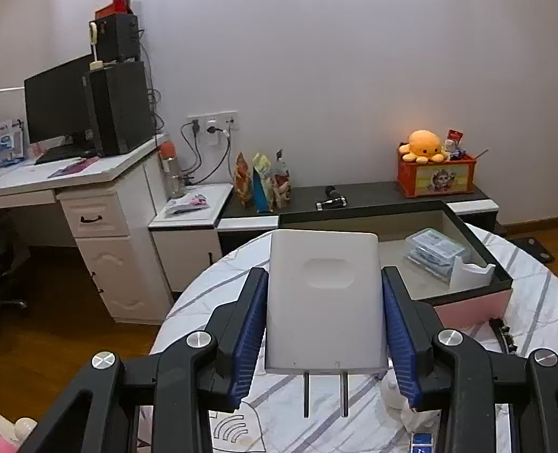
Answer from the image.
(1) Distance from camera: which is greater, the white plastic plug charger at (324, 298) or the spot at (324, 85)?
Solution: The spot at (324, 85) is more distant.
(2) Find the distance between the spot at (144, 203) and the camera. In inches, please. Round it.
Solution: Roughly 51in from the viewpoint.
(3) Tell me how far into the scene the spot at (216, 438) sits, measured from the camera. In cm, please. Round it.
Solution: Roughly 26cm from the viewpoint.
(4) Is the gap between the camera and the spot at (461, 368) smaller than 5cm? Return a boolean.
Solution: false
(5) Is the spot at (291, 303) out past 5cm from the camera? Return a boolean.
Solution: true
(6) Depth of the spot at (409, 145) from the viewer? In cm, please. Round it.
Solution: It's about 129cm away.
